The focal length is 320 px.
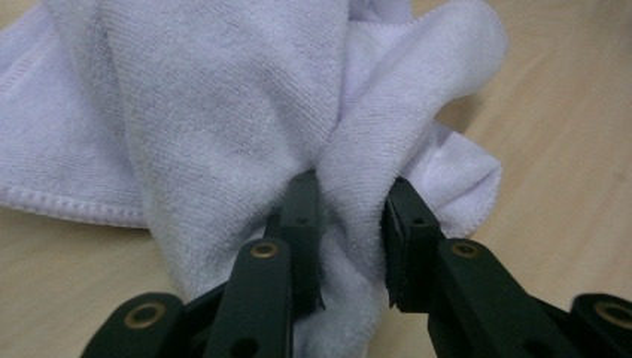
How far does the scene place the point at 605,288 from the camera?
14.2 centimetres

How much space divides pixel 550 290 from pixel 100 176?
17.9 cm

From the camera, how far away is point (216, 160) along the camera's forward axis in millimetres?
92

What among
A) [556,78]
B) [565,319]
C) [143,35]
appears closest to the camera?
[565,319]

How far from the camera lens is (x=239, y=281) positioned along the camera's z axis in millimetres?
61

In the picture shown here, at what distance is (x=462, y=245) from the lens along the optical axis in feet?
0.234

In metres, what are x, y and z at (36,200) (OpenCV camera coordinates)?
(-0.081, 0.006, 0.093)

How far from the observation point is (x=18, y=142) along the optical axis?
0.328 ft

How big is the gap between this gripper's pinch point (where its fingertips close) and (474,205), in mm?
52

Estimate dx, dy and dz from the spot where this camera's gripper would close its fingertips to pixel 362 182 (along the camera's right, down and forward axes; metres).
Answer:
(0.003, -0.007, -0.023)

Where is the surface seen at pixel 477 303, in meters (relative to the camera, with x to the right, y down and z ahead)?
(0.028, 0.021, 0.055)

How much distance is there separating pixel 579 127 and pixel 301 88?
0.199m

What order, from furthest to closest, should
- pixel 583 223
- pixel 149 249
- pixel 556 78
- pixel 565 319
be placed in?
pixel 556 78
pixel 583 223
pixel 149 249
pixel 565 319

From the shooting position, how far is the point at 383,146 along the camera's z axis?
3.63 inches

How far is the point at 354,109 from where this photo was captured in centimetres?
10.1

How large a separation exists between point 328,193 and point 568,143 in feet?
0.577

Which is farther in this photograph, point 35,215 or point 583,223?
point 583,223

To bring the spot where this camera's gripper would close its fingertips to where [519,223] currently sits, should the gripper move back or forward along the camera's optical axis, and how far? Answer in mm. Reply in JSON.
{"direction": "forward", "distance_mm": 39}

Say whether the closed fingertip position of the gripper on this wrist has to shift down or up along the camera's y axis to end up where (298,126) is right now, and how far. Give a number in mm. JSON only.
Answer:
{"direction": "up", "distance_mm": 24}

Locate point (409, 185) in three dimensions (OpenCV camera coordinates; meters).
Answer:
(0.027, 0.002, 0.094)

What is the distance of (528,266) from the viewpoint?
0.140 metres

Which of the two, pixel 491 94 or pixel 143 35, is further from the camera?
pixel 491 94

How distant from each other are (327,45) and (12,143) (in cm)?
10.2

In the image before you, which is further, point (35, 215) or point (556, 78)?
point (556, 78)

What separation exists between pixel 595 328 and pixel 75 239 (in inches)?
5.77

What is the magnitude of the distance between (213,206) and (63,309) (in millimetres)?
68

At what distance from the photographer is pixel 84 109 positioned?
0.375 feet
